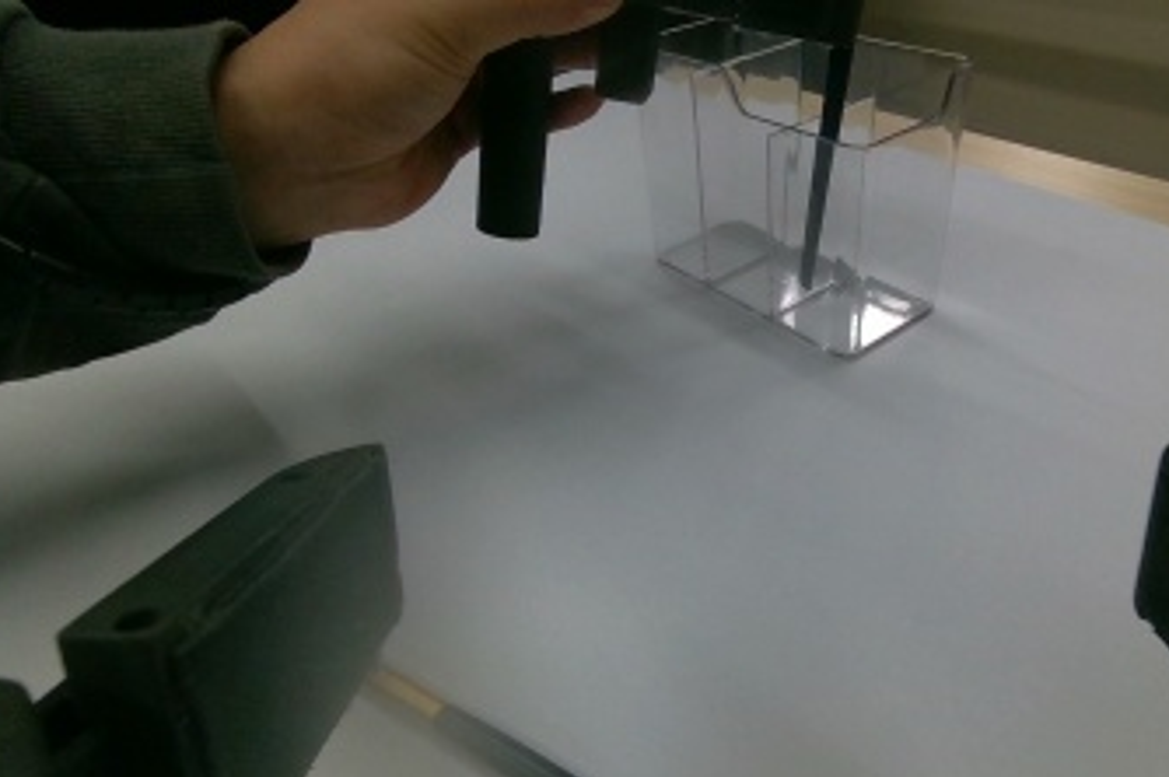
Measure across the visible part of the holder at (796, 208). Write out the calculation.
True span ≈ 13.0 cm
Edges: (648, 169), (946, 209)
Span in the image = √((946 - 648)² + (209 - 169)²) = 301 px
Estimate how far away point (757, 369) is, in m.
0.301
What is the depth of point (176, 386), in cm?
32.1
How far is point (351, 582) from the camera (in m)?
0.075
